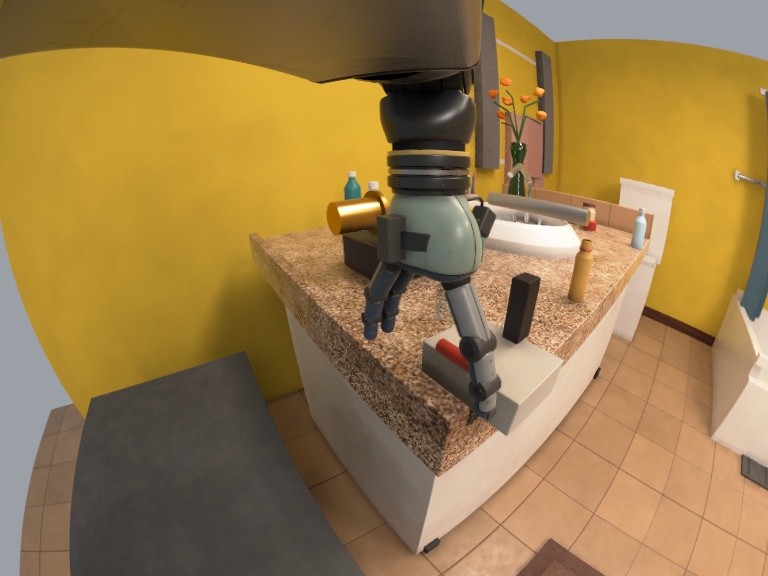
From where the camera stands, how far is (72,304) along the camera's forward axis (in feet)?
2.424

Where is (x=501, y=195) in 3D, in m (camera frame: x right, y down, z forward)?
(0.130, -0.103, 0.298)

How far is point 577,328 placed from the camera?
0.430m

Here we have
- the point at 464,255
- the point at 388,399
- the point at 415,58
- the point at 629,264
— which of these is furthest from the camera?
the point at 629,264

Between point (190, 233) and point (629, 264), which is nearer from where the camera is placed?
point (629, 264)

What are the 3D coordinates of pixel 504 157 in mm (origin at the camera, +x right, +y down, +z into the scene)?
(913, -989, 1950)

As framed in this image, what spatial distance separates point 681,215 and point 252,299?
3.274m

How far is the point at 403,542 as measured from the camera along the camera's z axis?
786 millimetres

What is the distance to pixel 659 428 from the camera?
3.248ft

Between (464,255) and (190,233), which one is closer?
(464,255)

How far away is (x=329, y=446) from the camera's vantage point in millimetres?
1219

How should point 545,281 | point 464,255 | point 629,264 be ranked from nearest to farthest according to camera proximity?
point 464,255
point 545,281
point 629,264

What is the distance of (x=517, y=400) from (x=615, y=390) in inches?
70.28

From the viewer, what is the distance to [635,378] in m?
1.388

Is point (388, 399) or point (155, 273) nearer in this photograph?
point (388, 399)

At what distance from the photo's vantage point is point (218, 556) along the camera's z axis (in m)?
0.281

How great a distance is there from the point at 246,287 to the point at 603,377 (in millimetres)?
2129

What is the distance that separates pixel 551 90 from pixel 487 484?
299.4 cm

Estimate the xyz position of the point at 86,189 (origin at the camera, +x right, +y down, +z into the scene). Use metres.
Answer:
(-1.152, -0.381, 0.670)

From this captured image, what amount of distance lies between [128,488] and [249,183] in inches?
44.69

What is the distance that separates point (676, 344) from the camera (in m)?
1.594

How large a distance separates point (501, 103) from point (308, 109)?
1.482m

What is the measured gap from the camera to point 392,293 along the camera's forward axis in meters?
0.286
